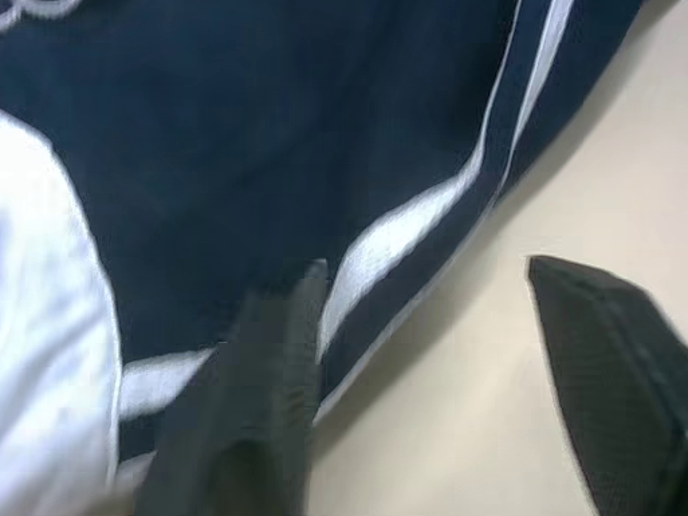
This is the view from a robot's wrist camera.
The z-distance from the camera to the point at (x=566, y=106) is 156 millimetres.
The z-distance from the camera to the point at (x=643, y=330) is 68 millimetres.
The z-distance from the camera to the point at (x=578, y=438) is 78 millimetres.
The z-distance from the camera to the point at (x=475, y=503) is 125 millimetres.
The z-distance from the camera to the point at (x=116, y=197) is 149 millimetres.
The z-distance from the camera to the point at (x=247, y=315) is 75 millimetres.
